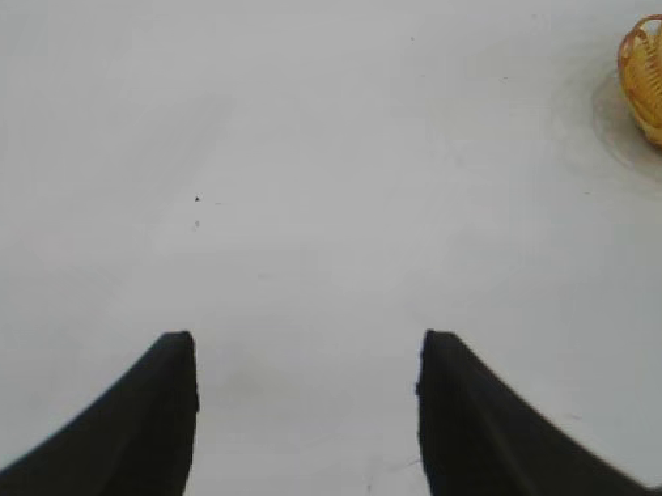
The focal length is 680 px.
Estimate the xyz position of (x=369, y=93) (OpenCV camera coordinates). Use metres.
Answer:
(0.027, -0.110, 0.480)

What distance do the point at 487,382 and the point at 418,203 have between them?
329mm

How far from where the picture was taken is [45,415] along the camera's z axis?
362 mm

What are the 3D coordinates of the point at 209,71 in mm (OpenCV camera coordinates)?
(-91, -132, 500)

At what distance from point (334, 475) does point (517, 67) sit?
313 mm

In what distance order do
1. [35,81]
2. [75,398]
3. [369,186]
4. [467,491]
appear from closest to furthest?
[467,491], [75,398], [369,186], [35,81]

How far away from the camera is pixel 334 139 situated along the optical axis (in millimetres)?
458

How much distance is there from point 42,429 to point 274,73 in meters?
0.29

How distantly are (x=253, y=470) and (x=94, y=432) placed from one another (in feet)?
0.89

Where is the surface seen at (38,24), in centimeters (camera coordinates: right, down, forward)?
(-23.7, -18.2, 53.9)

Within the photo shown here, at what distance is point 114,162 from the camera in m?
0.46

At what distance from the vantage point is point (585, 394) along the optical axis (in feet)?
1.17

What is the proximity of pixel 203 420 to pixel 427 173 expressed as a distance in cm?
20.7

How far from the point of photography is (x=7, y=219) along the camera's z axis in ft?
1.42

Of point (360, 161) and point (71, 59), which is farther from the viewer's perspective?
point (71, 59)

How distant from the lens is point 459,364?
108 mm

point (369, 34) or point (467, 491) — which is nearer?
point (467, 491)

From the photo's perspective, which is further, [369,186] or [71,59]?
[71,59]

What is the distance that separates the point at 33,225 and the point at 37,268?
1.34 inches

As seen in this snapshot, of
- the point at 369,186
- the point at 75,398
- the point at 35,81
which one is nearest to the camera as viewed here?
the point at 75,398

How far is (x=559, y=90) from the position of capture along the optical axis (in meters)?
0.47

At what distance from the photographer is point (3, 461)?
350mm

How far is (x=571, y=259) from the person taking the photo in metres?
0.40
